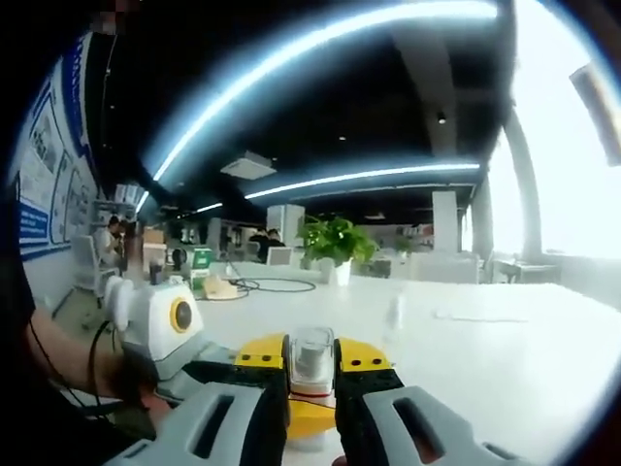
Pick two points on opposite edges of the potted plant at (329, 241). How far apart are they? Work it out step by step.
Actual size ≈ 27.8 cm
Edge pixels: (306, 221), (351, 260)
Size in pixels = sqrt((351 - 306)^2 + (260 - 221)^2) = 60 px
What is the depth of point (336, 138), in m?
2.95
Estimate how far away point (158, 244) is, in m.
0.77
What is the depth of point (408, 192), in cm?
469.2
